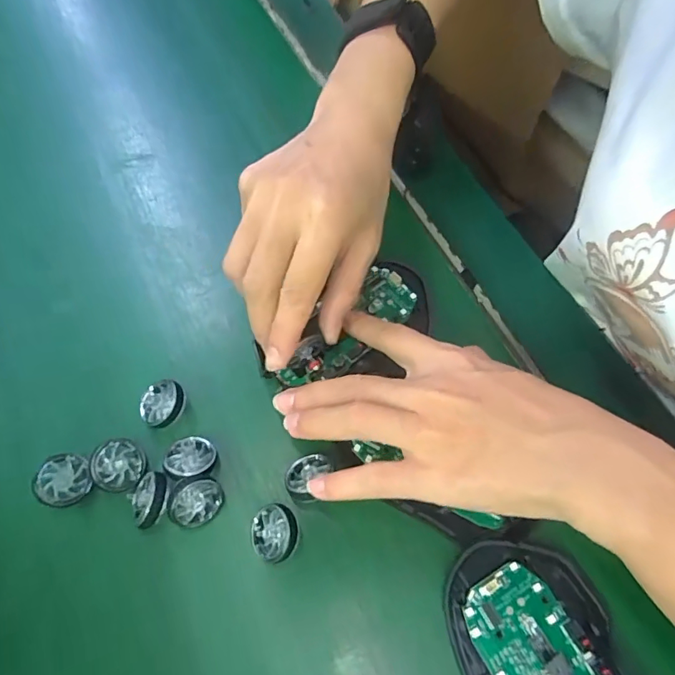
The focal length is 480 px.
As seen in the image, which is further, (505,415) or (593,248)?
(593,248)

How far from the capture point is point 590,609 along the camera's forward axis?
235mm

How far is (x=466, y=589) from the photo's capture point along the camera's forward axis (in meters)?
0.23

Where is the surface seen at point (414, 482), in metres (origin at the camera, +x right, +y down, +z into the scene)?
(0.033, 0.062, 0.206)

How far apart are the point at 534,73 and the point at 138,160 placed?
0.65 meters

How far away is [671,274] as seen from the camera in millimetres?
208

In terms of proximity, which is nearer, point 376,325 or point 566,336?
point 376,325

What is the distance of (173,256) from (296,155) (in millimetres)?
120

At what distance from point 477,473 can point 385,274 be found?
5.82 inches

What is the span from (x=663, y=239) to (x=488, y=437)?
115 millimetres

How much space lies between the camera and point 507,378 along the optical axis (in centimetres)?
21.3

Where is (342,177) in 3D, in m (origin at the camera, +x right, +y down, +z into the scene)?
(0.003, -0.076, 0.229)

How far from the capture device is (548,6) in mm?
285

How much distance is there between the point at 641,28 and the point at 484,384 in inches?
7.36

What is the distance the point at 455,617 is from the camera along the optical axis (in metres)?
0.23

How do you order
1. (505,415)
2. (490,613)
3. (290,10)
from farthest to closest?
(290,10) > (490,613) > (505,415)

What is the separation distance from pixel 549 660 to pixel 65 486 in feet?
0.81

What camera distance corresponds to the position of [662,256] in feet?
0.69

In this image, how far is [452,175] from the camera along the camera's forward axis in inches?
13.30

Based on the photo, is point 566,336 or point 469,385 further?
point 566,336

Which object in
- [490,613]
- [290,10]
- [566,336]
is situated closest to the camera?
[490,613]

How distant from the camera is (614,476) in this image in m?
0.18

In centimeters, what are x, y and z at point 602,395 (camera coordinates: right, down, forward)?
(17.0, 3.7, 30.7)
